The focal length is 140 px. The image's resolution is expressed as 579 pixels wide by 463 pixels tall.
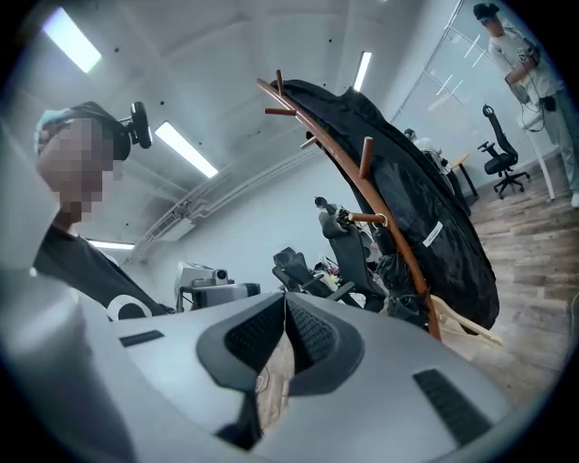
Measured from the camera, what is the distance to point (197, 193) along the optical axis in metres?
2.757

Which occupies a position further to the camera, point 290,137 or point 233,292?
point 290,137

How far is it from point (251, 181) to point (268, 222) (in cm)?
105.8

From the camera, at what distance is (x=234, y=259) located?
10.428ft

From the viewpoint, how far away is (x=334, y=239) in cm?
123.2

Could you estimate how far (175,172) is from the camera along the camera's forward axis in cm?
225.2

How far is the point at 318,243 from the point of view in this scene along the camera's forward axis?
3.188 meters

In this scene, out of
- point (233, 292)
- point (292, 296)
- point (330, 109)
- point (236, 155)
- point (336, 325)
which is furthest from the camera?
point (236, 155)

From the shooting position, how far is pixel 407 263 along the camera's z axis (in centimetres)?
26.7

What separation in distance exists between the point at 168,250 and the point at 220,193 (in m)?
2.483

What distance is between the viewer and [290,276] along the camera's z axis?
157.8cm

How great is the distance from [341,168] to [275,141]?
3461 millimetres

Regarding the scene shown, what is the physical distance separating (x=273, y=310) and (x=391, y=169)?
34.0 cm

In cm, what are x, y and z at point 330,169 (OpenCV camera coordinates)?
(109.8, -157.4, 337.2)

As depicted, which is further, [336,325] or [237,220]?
[237,220]

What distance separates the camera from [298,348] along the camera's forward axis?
0.082 meters

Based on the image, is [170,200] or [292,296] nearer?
[292,296]

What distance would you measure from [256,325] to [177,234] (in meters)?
4.224

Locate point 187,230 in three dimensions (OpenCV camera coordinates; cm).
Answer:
(-275.4, 3.3, 322.3)

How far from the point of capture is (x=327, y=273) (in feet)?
4.868

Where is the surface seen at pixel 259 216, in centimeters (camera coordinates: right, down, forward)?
(-73.1, -30.2, 328.4)

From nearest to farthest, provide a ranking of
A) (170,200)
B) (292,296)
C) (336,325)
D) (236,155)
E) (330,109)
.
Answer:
(336,325) → (292,296) → (330,109) → (170,200) → (236,155)

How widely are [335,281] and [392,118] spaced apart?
4.241 metres
